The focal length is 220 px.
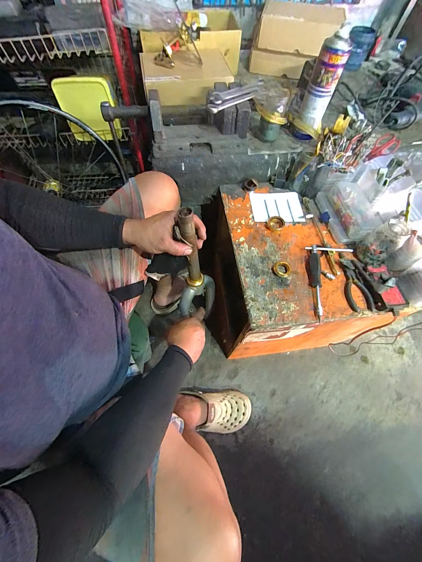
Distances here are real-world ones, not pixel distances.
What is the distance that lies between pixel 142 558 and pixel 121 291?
40.4 centimetres

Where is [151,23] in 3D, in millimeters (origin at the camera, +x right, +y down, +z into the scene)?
(-190, -821, 713)

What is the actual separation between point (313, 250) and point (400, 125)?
1.732 ft

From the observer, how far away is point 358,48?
0.81m

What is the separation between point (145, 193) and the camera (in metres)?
0.52

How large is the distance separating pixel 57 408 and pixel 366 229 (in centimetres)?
67.8

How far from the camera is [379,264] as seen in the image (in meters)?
0.53

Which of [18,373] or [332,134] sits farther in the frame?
[332,134]

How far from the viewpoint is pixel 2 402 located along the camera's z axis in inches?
8.15

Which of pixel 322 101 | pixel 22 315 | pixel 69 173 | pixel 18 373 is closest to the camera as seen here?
pixel 18 373

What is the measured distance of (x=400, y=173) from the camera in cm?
58.1

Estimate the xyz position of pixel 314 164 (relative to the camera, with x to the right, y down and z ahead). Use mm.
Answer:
(273, -307, 589)

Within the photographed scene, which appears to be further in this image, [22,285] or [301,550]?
[301,550]

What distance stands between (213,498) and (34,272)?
16.12 inches

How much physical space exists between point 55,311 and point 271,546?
0.91m

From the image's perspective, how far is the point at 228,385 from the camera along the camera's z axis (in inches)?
33.32

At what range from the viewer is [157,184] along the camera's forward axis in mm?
536

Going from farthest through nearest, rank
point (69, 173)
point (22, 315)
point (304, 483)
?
1. point (69, 173)
2. point (304, 483)
3. point (22, 315)

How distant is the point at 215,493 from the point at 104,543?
162mm

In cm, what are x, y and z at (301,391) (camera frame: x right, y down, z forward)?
(34.2, 41.8, 84.7)

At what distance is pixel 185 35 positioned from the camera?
2.097 ft

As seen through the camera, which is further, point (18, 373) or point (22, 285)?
point (22, 285)

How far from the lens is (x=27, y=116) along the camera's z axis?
78.8 centimetres
